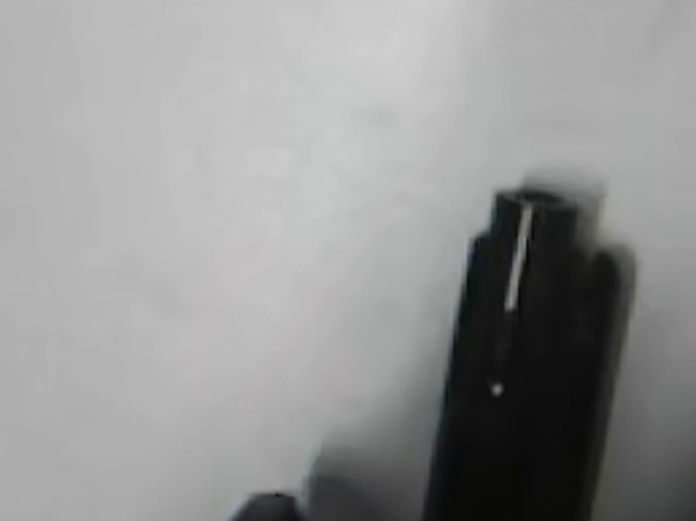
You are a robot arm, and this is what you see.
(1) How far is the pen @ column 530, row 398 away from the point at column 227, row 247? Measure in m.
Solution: 0.030 metres
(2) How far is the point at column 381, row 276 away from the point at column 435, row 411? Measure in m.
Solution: 0.013 metres
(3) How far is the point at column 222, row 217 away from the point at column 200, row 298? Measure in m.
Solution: 0.008 metres
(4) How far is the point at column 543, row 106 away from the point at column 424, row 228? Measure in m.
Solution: 0.014 metres
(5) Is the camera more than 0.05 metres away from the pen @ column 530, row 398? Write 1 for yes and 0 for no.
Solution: 1
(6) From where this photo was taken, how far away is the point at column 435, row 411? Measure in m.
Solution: 0.114 metres
